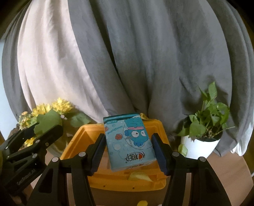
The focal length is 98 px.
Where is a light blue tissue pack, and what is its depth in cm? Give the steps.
Pixel: (129, 142)
Edge pixels: (106, 145), (149, 137)
Apparent size = √((149 − 106)² + (145 − 137)²) = 44 px
Real size ≈ 4.9 cm
Depth = focal length × real size ÷ apparent size = 98 × 4.9 ÷ 44 = 10.9 cm
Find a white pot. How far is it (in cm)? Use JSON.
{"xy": [201, 144], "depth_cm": 18.6}
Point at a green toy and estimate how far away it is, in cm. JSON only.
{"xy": [47, 120], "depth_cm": 11.3}
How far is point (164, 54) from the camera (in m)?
0.21
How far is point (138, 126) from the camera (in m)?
0.12
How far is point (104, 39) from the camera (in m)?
0.25
